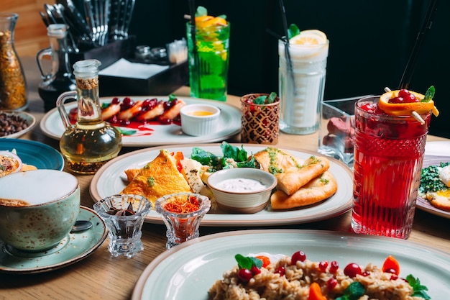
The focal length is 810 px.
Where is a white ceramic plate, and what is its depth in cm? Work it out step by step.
Position in the image: (262, 217)
Opposite edges: (96, 174), (351, 202)
Apparent span = sqrt((351 - 96)^2 + (202 - 174)^2) = 257 px
Physical span ≈ 32.3 cm
Distance = focal length * physical span / apparent span = 810 * 32.3 / 257 = 101.8 cm
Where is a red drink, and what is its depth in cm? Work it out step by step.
Position in the image: (386, 170)
Opposite edges: (377, 97), (384, 235)
Apparent span = sqrt((384 - 377)^2 + (235 - 97)^2) = 138 px
Physical span ≈ 15.6 cm
Distance = focal length * physical span / apparent span = 810 * 15.6 / 138 = 91.6 cm
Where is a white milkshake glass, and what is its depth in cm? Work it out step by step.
Position in the image: (302, 83)
Opposite edges: (296, 134), (308, 30)
Apparent span = sqrt((308 - 296)^2 + (134 - 30)^2) = 105 px
Physical span ≈ 16.6 cm
Distance = focal length * physical span / apparent span = 810 * 16.6 / 105 = 128.1 cm
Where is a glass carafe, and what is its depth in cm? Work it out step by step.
Position in the image: (88, 124)
Opposite edges: (82, 61), (90, 173)
Apparent span = sqrt((90 - 82)^2 + (173 - 61)^2) = 112 px
Physical span ≈ 15.5 cm
Distance = focal length * physical span / apparent span = 810 * 15.5 / 112 = 112.1 cm
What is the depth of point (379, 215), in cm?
92.8
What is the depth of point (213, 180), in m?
0.997
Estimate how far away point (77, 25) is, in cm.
160.5
